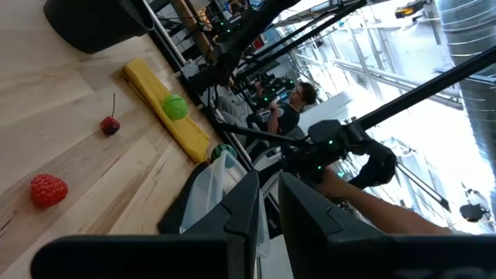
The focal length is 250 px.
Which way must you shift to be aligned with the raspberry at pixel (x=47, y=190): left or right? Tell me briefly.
Easy: left.
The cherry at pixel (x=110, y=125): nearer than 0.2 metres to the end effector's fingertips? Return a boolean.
False
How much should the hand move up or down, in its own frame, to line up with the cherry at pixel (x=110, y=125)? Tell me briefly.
Shift 0.034 metres down.
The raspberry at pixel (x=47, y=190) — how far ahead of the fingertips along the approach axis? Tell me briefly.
0.080 metres or so.
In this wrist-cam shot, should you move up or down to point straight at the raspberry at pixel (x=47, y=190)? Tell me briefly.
Down.
